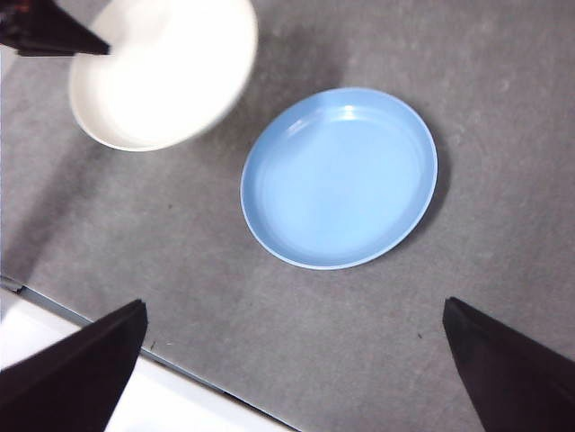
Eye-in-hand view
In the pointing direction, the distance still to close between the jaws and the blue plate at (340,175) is 30.2 cm.
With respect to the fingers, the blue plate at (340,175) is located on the right.
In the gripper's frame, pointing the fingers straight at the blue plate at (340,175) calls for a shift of 4.7 cm right and 4.1 cm down.
